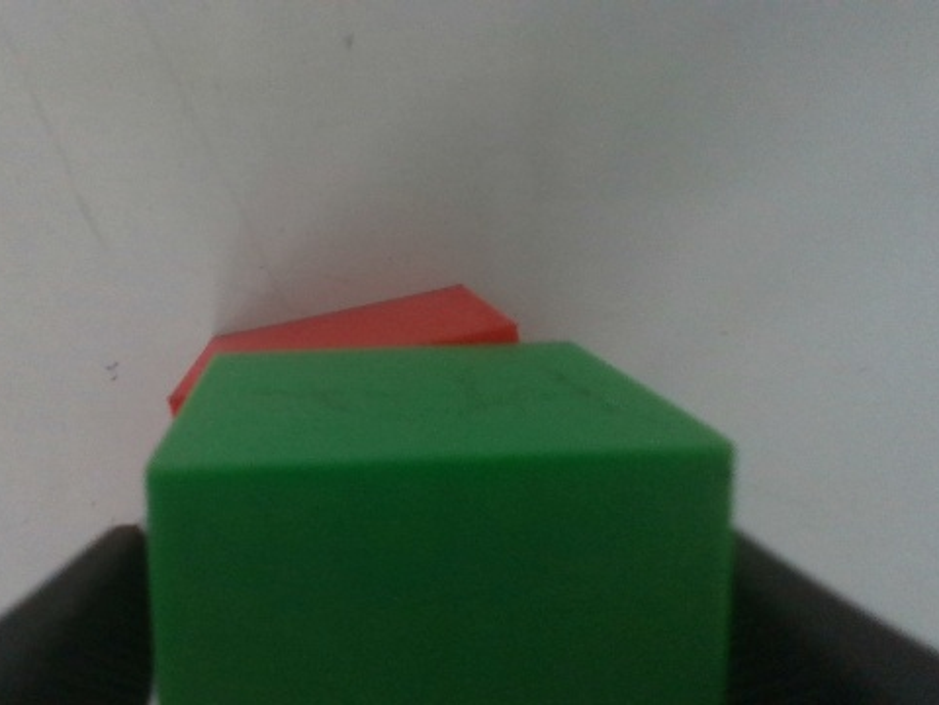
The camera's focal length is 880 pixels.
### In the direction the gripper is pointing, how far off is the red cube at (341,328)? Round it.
2 in in the pointing direction.

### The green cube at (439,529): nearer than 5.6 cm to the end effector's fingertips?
Yes

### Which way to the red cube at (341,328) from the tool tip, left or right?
Easy: left.

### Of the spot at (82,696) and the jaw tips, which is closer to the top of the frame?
The jaw tips are closer to the top edge than the spot at (82,696).

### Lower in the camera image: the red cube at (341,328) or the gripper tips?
In the camera image, the gripper tips appear lower than the red cube at (341,328).

